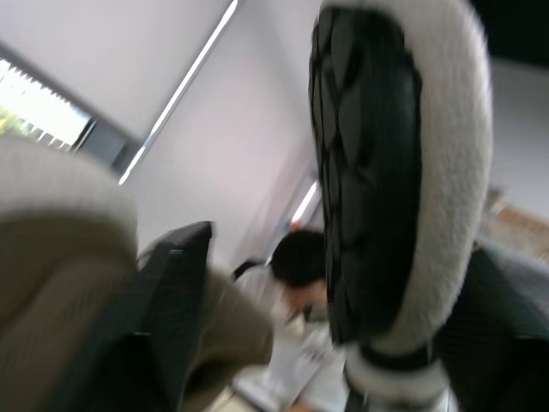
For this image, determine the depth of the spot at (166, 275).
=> The camera is 0.070 m from the spot at (166, 275).
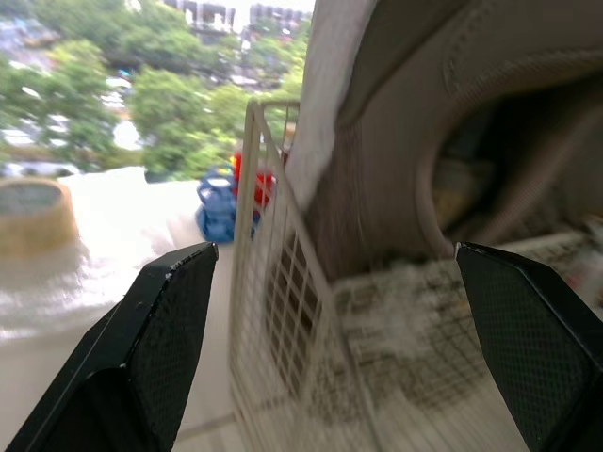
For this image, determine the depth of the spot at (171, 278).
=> The camera is 0.073 m from the spot at (171, 278).
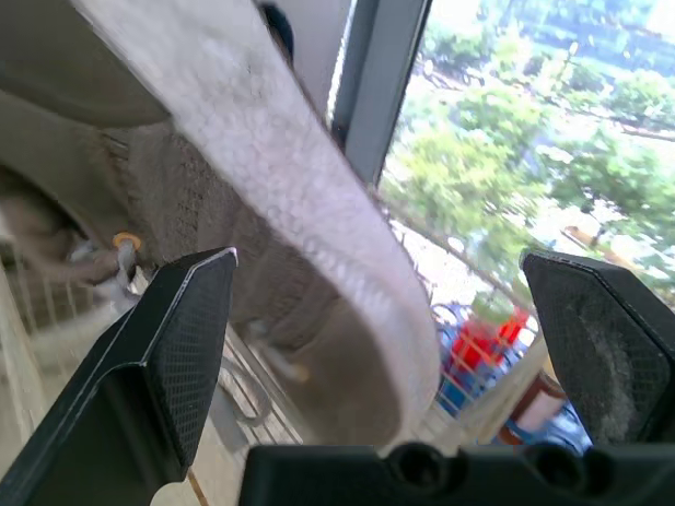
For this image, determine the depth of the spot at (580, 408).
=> The camera is 0.080 m from the spot at (580, 408).
